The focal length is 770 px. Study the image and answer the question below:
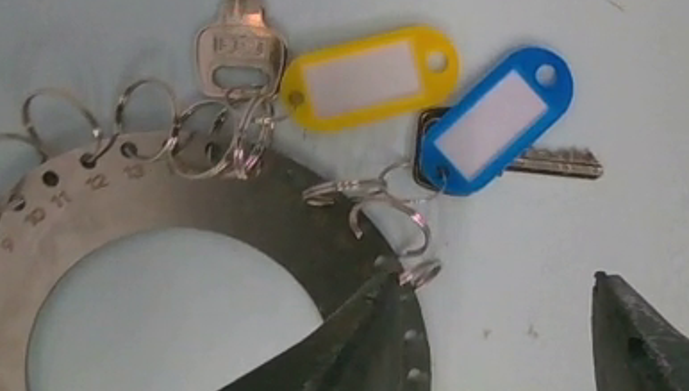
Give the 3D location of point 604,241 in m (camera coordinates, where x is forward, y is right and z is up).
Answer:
(0.210, 0.074, -0.013)

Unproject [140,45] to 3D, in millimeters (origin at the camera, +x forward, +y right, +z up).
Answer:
(225, -54, 41)

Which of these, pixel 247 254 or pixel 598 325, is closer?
pixel 598 325

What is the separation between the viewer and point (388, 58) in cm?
21.3

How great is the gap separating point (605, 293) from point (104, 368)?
6.26 inches

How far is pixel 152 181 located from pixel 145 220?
0.011 m

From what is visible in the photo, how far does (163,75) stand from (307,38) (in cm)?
4.1

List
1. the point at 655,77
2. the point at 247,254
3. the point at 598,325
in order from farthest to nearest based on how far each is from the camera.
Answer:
the point at 247,254 > the point at 655,77 > the point at 598,325

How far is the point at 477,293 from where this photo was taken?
0.217m

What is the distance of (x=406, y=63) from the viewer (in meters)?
0.213

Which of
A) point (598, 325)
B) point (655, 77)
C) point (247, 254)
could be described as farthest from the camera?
point (247, 254)

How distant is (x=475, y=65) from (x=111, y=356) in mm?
132

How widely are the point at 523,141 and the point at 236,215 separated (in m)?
0.083

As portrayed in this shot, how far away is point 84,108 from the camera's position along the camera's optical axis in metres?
0.228

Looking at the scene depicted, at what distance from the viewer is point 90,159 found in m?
0.229

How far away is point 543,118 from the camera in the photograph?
0.207 m

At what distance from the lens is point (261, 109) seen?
221 millimetres

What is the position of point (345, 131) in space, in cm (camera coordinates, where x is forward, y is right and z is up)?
(21.8, 0.1, 1.8)

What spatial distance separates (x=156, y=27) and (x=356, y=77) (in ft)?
0.183

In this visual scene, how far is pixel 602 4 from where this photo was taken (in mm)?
203

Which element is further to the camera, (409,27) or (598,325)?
(409,27)

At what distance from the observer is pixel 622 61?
0.668 feet

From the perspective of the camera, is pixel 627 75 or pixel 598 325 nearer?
pixel 598 325
